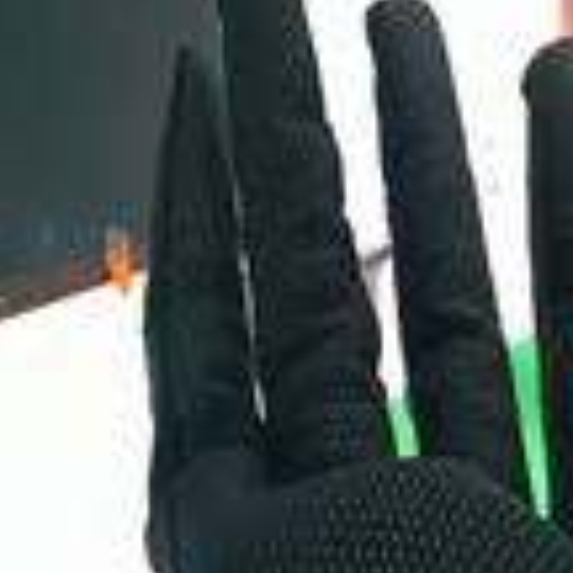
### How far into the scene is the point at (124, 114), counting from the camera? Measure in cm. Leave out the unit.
30.5

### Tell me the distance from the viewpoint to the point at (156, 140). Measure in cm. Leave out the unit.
32.6

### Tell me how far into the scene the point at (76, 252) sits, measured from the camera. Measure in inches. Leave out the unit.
10.6

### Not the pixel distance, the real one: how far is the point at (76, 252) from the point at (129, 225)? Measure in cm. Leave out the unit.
3.6

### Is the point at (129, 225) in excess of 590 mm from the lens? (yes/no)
No

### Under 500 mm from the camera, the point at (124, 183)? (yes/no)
Yes

